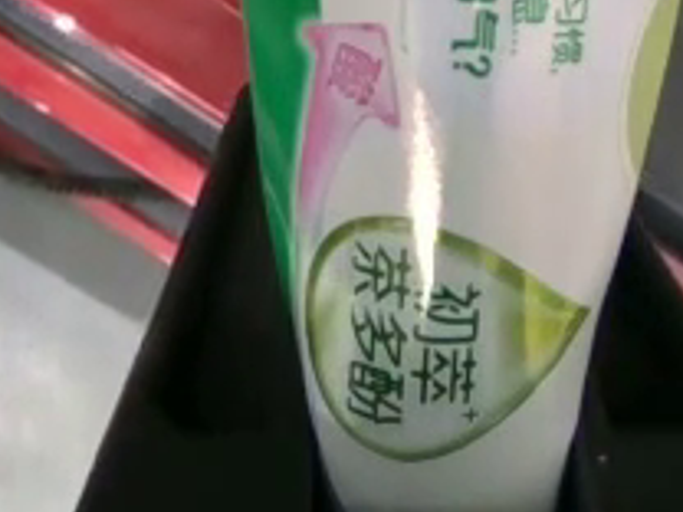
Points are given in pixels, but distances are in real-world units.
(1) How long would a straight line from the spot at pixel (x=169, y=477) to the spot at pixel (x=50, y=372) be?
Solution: about 1013 mm
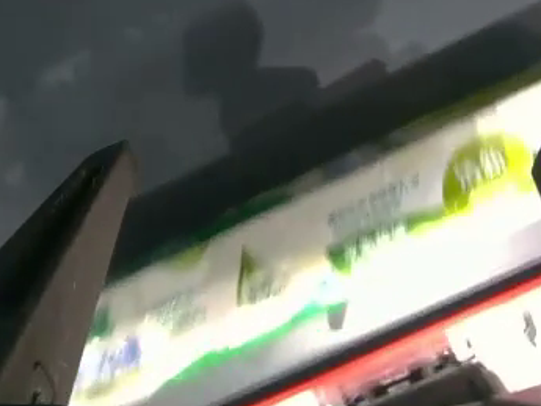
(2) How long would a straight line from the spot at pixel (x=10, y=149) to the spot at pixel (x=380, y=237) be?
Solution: about 146 mm
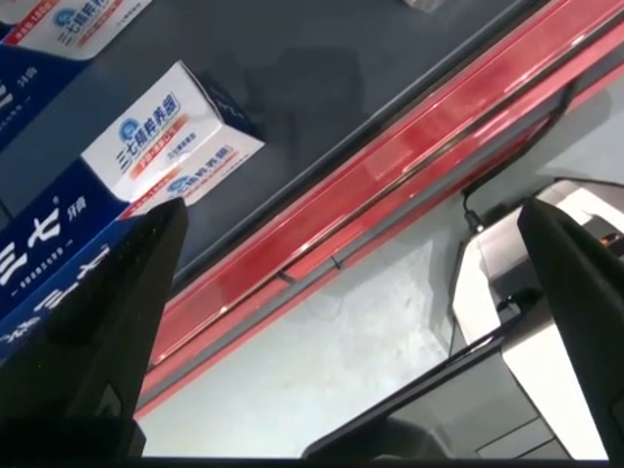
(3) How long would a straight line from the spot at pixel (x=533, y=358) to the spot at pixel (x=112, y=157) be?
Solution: about 329 mm
